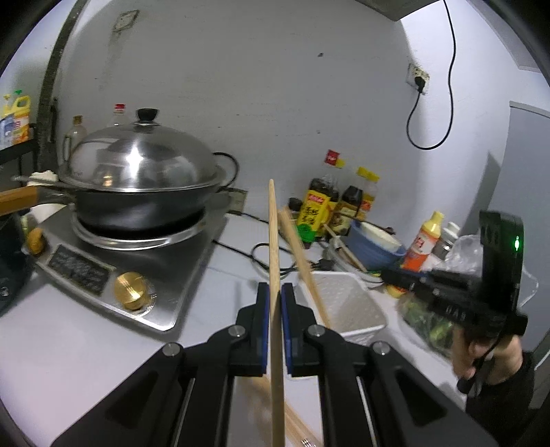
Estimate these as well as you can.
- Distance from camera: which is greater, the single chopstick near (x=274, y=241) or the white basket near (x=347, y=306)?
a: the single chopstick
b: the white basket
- b
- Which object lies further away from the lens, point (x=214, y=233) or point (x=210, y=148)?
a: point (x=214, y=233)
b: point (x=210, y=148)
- b
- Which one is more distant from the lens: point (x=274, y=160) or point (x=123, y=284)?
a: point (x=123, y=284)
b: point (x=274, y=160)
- b
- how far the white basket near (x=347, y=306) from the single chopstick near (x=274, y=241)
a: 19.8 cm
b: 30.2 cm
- a
